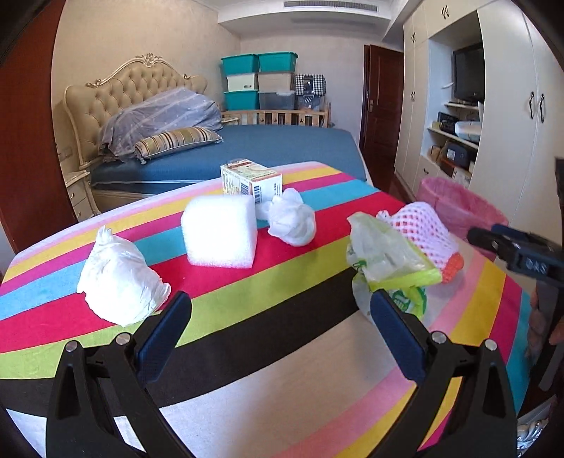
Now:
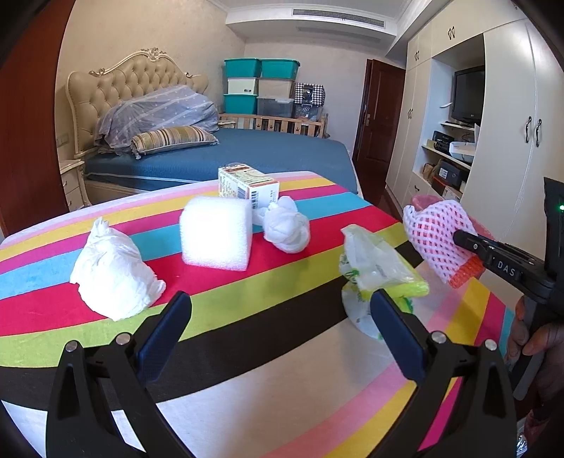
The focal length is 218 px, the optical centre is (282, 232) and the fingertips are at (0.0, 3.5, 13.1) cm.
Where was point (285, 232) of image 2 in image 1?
[289, 225]
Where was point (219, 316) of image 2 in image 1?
[225, 315]
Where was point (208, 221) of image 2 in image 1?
[212, 219]
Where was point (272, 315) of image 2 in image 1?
[279, 312]
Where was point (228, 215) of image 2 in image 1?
[229, 212]
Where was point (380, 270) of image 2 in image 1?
[389, 259]
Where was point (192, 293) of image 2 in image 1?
[197, 294]
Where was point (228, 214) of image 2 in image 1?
[229, 211]
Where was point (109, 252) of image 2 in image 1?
[112, 259]
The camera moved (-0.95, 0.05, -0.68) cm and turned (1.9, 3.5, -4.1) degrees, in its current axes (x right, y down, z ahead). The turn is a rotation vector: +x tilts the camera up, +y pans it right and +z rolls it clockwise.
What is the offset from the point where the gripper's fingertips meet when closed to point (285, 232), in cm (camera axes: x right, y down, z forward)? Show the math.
Same point in image 1: (289, 225)
Lens distortion: small
Without the rotation = (289, 225) rotated by (-1.9, -3.5, 4.1) degrees = (276, 232)
Parallax in x = 276 - 285 = -9 px, too small to triangulate
Depth: about 22.2 cm
Right of the camera = (x - centre x) * depth / focal length = (285 - 282) * 22.2 / 218 = 0.3 cm
Down from the camera = (y - centre y) * depth / focal length = (232 - 232) * 22.2 / 218 = 0.0 cm
Offset = (right, down, depth) - fingertips = (0.3, 0.0, 22.2) - (0.0, 3.5, 13.1) = (0.3, -3.5, 9.1) cm
Between the fingers? no
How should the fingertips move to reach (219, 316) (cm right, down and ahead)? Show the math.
Same point in image 1: (225, 315)
Lens distortion: small
Without the rotation = (225, 315) rotated by (-1.9, -3.5, 4.1) degrees = (203, 320)
Parallax in x = 203 - 219 = -16 px
Pixels from centre = 203 - 282 = -79 px
Depth = (focal length * move right - pixels from centre * move ahead) / parallax = (218 * (-0.95) - (-79) * (-0.68)) / (-16) = (-207.1 - 53.72) / (-16) = -260.82 / (-16) = 16.3 cm
Right of the camera: about -5.1 cm
Down from the camera: about 6.8 cm
Offset = (right, down, depth) - fingertips = (-5.1, 6.8, 16.3) - (0.0, 3.5, 13.1) = (-5.1, 3.3, 3.2) cm
Between the fingers? no
